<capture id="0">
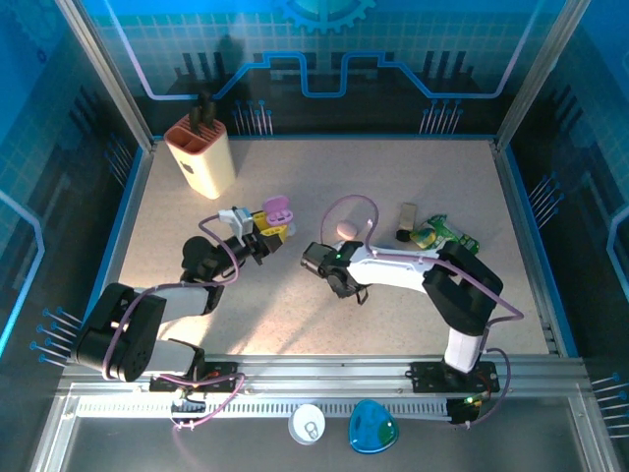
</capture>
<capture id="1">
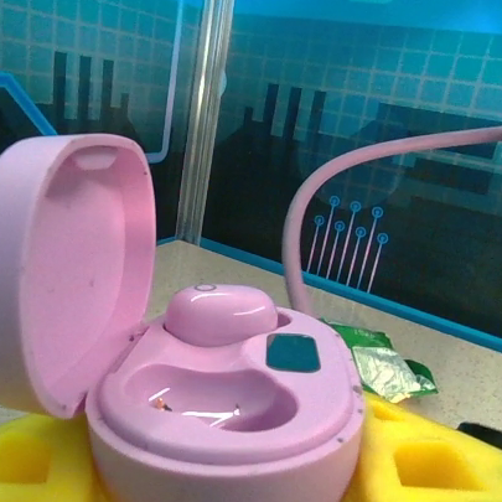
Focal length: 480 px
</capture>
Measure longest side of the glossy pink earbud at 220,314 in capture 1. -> 2.1 cm
